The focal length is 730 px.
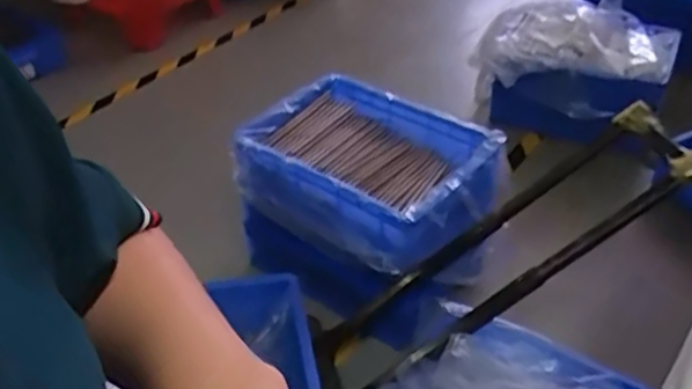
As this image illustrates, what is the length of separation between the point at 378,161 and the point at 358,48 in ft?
3.132

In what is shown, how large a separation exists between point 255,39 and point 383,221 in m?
1.139

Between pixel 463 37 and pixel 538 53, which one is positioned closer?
pixel 538 53

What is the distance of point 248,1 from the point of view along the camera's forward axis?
219.2cm

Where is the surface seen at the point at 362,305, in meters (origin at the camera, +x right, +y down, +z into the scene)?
(0.029, 0.189, 1.246)

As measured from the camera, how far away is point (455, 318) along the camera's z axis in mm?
1169

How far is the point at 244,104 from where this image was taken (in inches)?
83.05

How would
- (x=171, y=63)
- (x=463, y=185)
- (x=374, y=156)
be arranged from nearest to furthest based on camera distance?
(x=463, y=185), (x=374, y=156), (x=171, y=63)

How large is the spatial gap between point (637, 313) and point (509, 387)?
0.546m

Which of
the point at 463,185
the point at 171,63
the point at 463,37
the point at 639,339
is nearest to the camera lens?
the point at 463,185

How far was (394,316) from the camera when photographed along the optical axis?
1215mm

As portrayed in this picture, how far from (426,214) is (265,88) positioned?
1.092 metres

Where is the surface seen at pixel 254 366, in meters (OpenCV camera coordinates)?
(-0.041, 0.077, 0.329)

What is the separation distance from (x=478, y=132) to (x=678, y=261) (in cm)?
49.9

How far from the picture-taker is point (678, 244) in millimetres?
1428

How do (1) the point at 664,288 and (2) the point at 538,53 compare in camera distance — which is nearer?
(1) the point at 664,288

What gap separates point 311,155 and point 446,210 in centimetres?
32.0

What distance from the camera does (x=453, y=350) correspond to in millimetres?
1020

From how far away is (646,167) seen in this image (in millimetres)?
1687

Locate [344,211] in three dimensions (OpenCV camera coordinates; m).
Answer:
(-0.003, 0.028, 1.206)

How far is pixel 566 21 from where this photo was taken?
1.739 metres

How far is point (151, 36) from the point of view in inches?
81.16

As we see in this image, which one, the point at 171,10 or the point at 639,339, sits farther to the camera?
the point at 171,10
